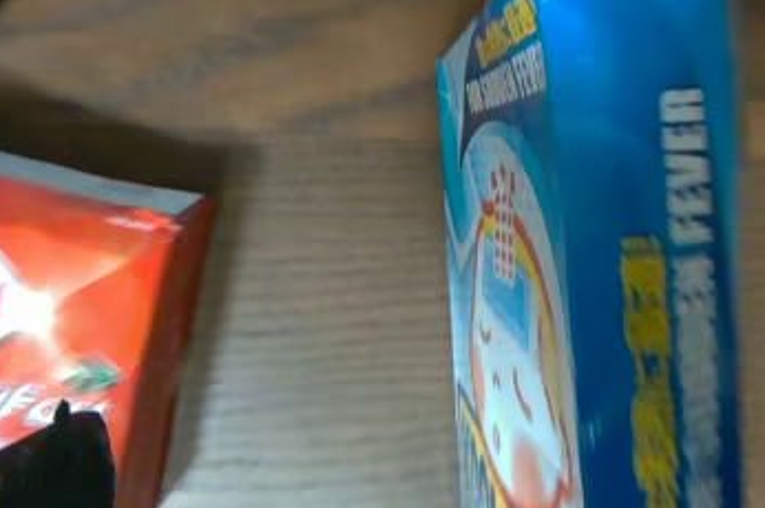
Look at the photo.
- my fingertips and the red Panadol pack located at <12, 263>: how far apart? (Unit: cm) Number only.
= 11.3
